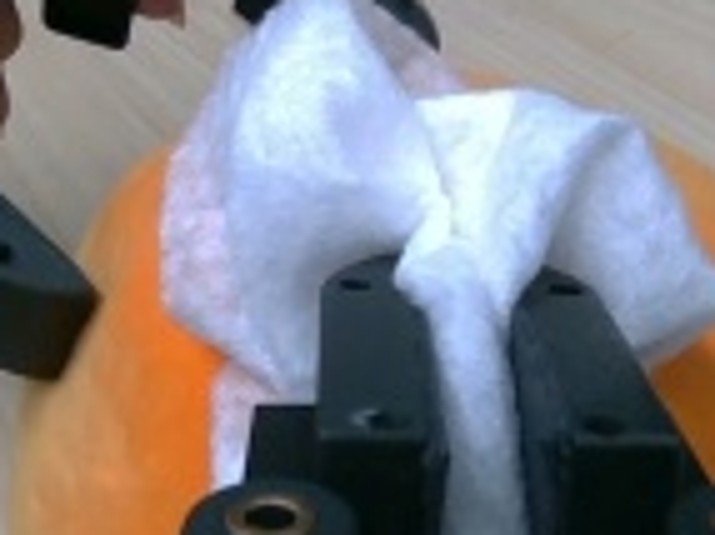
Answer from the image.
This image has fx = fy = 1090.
Query: How much extra distance from the camera does the spot at column 522, row 22 have compared with the spot at column 412, row 287? Write numbers in words.
Result: Eleven inches
Query: From the spot at column 152, row 107, how far is the spot at column 522, row 22? Write numbers in words.
Result: Five inches
Query: What distance separates the spot at column 197, row 12 from the camera? Write numbers in words.
Result: Seventeen inches
